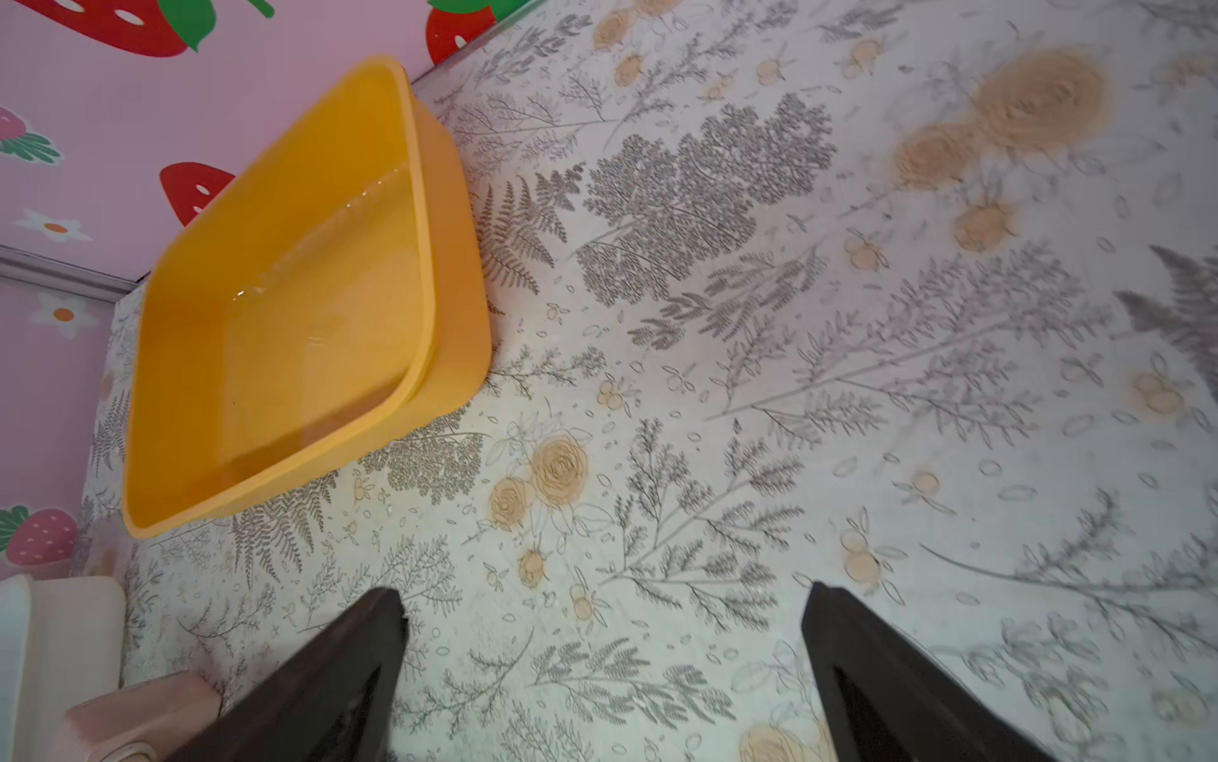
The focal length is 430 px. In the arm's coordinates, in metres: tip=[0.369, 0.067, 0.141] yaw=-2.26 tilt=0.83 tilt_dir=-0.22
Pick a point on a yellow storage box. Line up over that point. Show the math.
Yellow storage box: pixel (314, 329)
Going straight down, the gripper lands at: (721, 550)
Offset right in the picture ≈ -0.351 m
Offset up in the picture ≈ 0.156 m
Picture right, in the arm's axes = (cos(yaw), sin(yaw)) = (cos(-2.26), sin(-2.26)) = (-0.636, -0.772)
Picture up, in the arm's axes = (-sin(yaw), cos(yaw)) = (0.772, -0.636)
Move = offset right × picture right + offset up × picture up = -0.351 × (-0.636, -0.772) + 0.156 × (0.772, -0.636) = (0.344, 0.172) m
Target = tip + move = (0.369, 0.067) + (0.344, 0.172) = (0.713, 0.239) m
Distance to move = √(0.344² + 0.172²) = 0.385 m
Lined up to begin with (within 0.02 m)? 0.385 ≥ 0.02, so no
